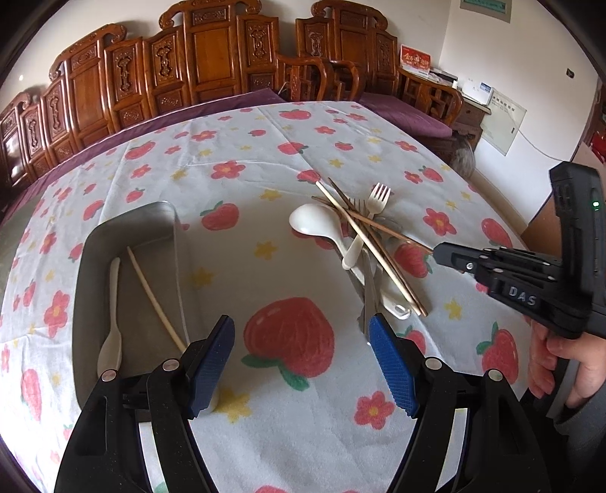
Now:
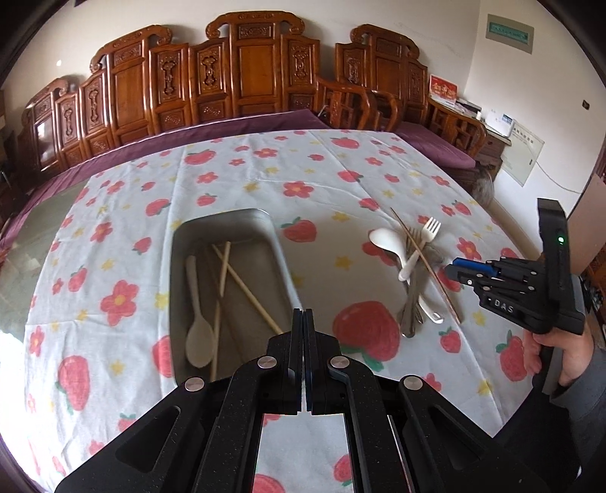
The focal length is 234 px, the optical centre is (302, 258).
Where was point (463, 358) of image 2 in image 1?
hidden
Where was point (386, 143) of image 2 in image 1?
[344, 111]
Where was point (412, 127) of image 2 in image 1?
[383, 98]
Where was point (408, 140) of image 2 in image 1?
[374, 110]
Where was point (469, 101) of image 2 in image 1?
[444, 71]
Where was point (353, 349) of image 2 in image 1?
[267, 362]
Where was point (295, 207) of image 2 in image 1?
[221, 190]
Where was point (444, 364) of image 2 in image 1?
hidden
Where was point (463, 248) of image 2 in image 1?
[432, 221]
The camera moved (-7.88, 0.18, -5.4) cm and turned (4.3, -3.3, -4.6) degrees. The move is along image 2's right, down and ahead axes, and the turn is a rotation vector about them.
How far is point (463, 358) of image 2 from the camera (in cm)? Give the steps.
Same point in image 1: hidden, so can't triangulate
Estimated depth ≈ 21.6 cm
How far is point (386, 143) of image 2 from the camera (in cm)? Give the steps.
Same point in image 1: (344, 111)
Lens distortion: too large to triangulate
Estimated depth ≈ 60.8 cm
